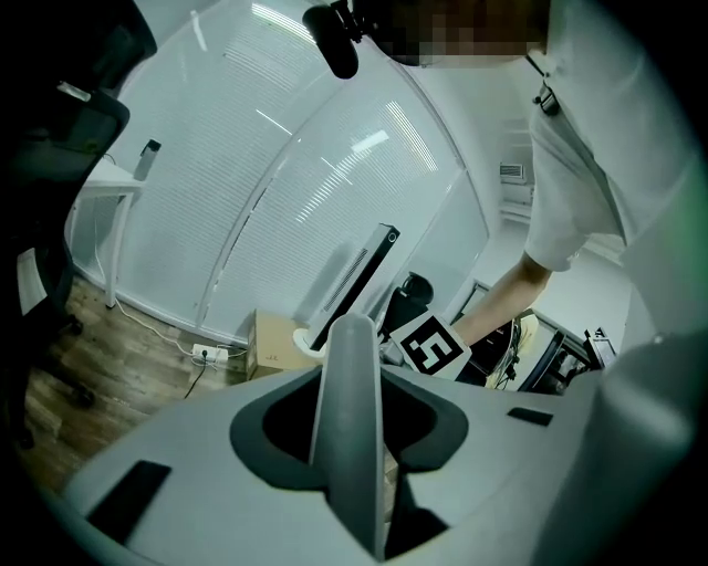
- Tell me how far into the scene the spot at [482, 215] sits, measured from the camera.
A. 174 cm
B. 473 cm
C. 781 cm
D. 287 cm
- A.
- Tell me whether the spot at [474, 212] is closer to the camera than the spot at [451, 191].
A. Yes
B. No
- B.
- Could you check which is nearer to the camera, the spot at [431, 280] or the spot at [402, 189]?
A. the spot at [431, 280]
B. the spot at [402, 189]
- B.
